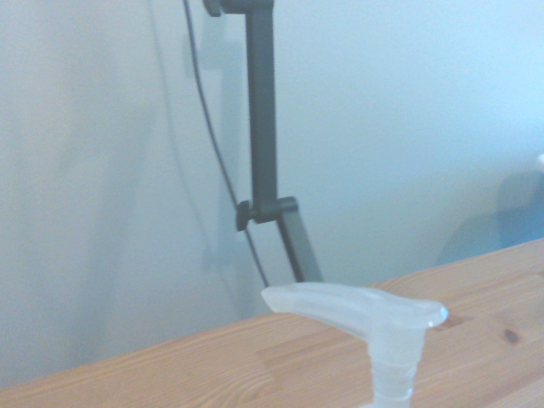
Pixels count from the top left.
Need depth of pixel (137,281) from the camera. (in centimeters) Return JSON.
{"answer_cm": 65.9}

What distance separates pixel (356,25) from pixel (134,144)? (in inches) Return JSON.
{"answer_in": 12.2}

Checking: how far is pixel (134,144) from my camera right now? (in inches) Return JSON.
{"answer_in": 22.7}

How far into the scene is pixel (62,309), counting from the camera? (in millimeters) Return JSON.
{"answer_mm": 625}

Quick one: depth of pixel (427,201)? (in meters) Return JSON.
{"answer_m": 0.880}

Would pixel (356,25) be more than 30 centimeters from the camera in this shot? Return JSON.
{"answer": true}

